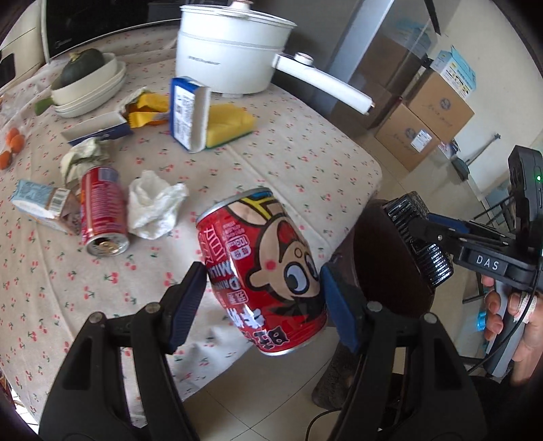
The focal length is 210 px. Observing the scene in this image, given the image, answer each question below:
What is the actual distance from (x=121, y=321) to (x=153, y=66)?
21.21 inches

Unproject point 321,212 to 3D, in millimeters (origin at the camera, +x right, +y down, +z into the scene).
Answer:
(77, -1, 264)

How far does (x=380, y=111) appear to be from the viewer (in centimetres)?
93.6

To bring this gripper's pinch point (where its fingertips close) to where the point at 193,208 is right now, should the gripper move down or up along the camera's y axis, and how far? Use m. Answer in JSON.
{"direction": "up", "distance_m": 0.040}

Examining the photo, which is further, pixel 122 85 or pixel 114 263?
pixel 122 85

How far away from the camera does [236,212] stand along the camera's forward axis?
0.339 feet

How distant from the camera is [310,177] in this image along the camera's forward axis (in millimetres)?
295

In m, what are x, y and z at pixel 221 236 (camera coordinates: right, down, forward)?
(-0.021, 0.011, 0.103)

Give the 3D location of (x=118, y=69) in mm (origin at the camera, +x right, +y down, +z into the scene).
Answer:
(-283, -283, 260)

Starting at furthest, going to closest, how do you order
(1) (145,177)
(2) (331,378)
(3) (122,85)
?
(2) (331,378), (3) (122,85), (1) (145,177)

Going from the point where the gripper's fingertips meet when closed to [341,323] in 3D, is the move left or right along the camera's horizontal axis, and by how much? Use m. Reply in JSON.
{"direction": "right", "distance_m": 0.035}

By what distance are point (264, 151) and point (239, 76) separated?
0.17 metres

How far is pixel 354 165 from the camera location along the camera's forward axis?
34.7cm

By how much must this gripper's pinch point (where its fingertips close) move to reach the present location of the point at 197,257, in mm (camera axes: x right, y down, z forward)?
(-65, 10, 68)

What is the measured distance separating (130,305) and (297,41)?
0.69 metres

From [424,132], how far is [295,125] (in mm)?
1018

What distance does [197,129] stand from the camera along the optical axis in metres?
0.23

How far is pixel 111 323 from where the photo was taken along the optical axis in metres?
0.06

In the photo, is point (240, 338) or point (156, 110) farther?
point (156, 110)

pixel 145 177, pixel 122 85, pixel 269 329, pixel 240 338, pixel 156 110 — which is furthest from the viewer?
pixel 122 85

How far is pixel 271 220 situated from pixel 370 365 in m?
0.08

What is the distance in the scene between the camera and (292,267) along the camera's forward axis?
10.1 centimetres

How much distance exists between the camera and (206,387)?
1.156 ft

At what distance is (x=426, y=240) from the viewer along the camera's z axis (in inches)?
5.65

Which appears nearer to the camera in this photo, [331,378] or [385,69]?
[331,378]

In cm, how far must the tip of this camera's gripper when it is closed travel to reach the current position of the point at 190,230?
10.8

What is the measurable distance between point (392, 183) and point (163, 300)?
1.11 metres
